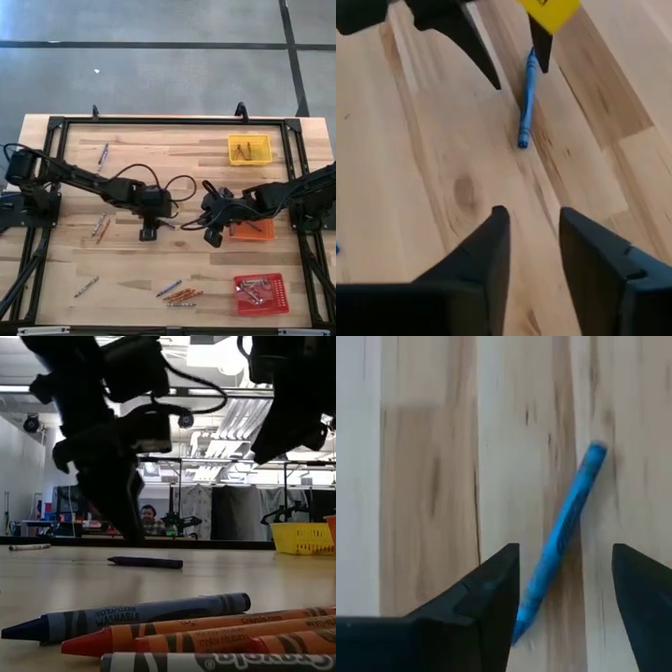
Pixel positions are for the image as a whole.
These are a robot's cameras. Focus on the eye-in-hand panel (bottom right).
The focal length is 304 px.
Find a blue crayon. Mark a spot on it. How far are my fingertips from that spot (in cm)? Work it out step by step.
Where the fingertips would meet: pixel (570, 559), depth ~ 11.0 cm
Blue crayon: pixel (560, 536), depth ~ 12.9 cm
Ahead = object depth - fingertip depth = 12.9 - 11.0 = 1.9 cm
Right of the fingertips ~ -0.2 cm
Down from the fingertips ~ -0.6 cm
Distance = sqrt(ahead**2 + right**2 + down**2) = sqrt(1.9**2 + (-0.2)**2 + (-0.6)**2) = 2.0 cm
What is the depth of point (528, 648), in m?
0.13
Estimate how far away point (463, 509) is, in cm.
13.3
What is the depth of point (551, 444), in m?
0.14
